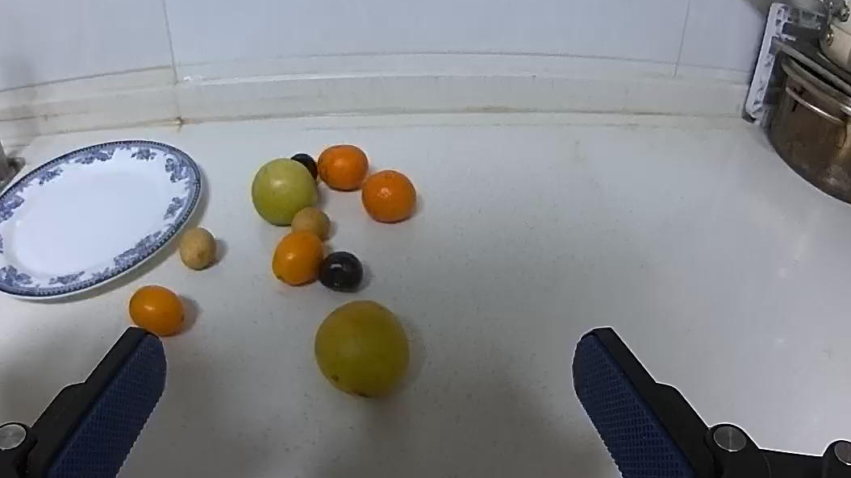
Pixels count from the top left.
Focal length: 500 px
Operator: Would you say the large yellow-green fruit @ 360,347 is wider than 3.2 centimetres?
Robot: yes
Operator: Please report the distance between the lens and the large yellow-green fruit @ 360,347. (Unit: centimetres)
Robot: 23.2 centimetres
